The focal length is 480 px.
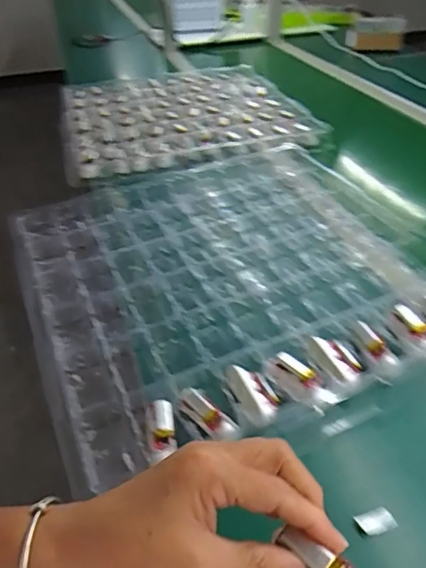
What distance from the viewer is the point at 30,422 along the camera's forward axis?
1226mm

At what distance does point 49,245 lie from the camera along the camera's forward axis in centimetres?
62.2

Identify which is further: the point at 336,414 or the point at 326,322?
the point at 326,322

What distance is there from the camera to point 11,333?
152.4 centimetres

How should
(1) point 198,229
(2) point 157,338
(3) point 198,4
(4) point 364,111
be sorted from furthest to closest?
(3) point 198,4 > (4) point 364,111 > (1) point 198,229 > (2) point 157,338

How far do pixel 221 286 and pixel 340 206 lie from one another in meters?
0.22

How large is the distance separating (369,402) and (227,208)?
0.37m

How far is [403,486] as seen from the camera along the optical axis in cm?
37.7

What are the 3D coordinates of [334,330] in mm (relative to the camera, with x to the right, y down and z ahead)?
(117, 45, 470)

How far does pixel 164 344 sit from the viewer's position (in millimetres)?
492

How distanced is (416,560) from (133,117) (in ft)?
2.77

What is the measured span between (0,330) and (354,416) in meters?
1.38

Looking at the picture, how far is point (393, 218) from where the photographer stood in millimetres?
647

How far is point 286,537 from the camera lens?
261 millimetres

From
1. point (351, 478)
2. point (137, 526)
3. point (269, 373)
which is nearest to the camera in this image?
point (137, 526)

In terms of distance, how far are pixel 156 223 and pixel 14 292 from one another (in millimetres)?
1092

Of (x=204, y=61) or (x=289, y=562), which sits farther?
(x=204, y=61)

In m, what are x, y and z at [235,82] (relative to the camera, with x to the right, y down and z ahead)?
(0.052, -0.469, 1.100)

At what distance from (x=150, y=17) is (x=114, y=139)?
1.44 meters

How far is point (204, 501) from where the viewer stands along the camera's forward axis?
0.810ft

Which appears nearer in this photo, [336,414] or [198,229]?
[336,414]

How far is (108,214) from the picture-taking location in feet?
2.29

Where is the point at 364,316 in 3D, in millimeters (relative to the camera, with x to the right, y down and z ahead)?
(151, 32, 484)
